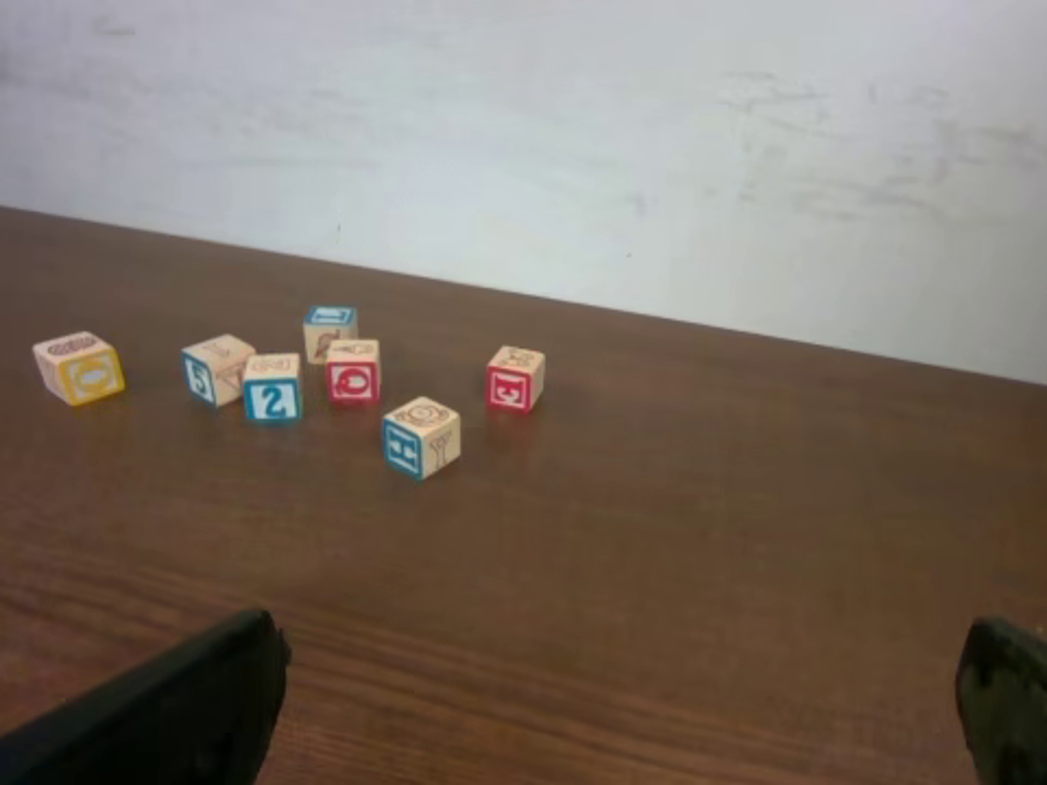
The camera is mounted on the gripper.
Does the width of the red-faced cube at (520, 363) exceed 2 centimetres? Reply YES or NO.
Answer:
YES
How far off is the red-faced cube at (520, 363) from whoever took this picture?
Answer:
It's about 46.4 centimetres away.
